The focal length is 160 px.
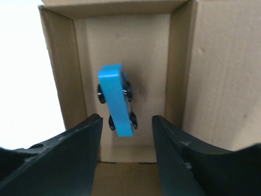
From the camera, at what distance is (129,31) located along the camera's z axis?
0.149m

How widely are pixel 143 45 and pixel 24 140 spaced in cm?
19.3

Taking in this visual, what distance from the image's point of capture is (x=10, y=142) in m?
0.211

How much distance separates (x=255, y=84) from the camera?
9.7 centimetres

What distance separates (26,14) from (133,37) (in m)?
0.104

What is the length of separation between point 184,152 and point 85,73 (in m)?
0.132

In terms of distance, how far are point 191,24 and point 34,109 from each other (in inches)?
7.32

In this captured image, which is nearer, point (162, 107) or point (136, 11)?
point (136, 11)

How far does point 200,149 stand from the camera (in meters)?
0.065

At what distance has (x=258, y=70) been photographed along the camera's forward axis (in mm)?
94

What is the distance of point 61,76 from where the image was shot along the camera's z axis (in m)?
0.129

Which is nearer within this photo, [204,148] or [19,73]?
[204,148]

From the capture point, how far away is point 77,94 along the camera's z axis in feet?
0.521

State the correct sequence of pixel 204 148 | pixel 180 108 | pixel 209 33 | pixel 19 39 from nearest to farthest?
pixel 204 148, pixel 209 33, pixel 180 108, pixel 19 39

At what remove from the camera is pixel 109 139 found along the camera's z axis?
0.198 metres

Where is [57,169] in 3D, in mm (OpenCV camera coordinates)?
(-27, 27, 59)

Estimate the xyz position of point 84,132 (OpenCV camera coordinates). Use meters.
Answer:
(-0.027, 0.021, 0.095)
